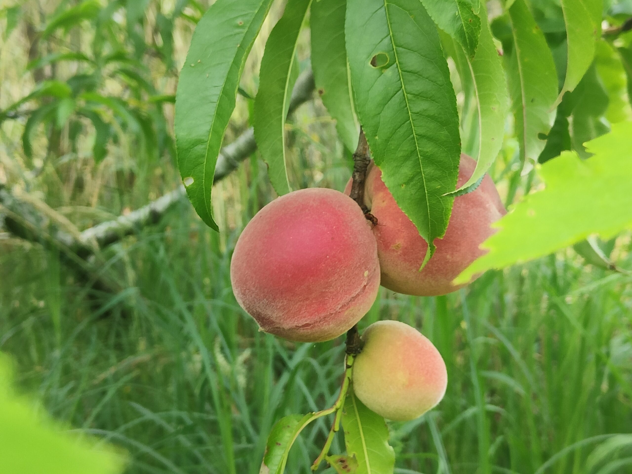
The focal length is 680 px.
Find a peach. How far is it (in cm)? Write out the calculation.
Pixel: (306, 266)
Opposite edges: (276, 334), (339, 193)
Size in the image = sqrt((339 - 276)**2 + (334 - 193)**2) = 154 px
Physical size ~ 5.7 cm
Distance from the camera = focal length * physical size / size in the image = 680 * 5.7 / 154 = 25.2 cm
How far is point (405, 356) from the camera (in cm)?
28.3
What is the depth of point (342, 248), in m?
0.25
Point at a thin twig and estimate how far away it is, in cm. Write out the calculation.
Pixel: (359, 198)
Opposite edges: (354, 354), (361, 130)
Size in the image = sqrt((361 - 354)**2 + (354 - 130)**2) = 224 px
Physical size ~ 9.0 cm
Distance from the camera = focal length * physical size / size in the image = 680 * 9.0 / 224 = 27.3 cm
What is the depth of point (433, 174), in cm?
22.6
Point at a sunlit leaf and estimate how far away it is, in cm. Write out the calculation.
Pixel: (486, 100)
Opposite edges: (483, 8), (483, 175)
Size in the image = 175 - 8 = 167 px
Physical size ~ 6.0 cm
Distance from the camera = focal length * physical size / size in the image = 680 * 6.0 / 167 = 24.4 cm
